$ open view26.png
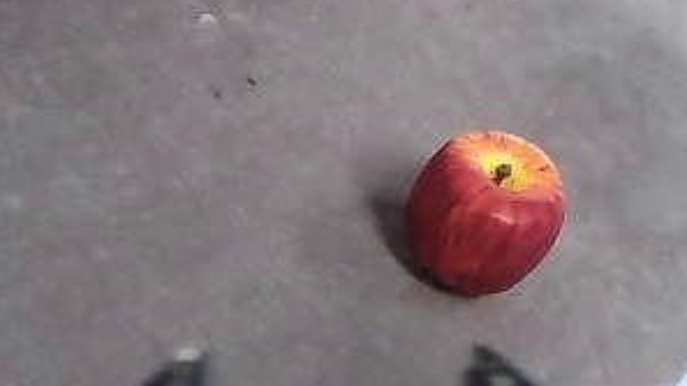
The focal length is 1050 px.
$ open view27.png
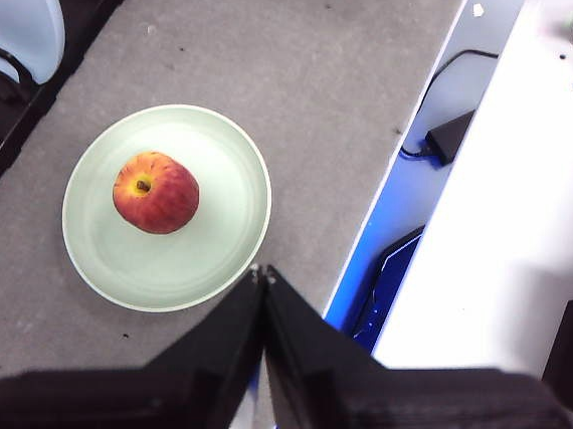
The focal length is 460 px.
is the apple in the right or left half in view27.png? Left
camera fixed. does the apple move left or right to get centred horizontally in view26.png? Left
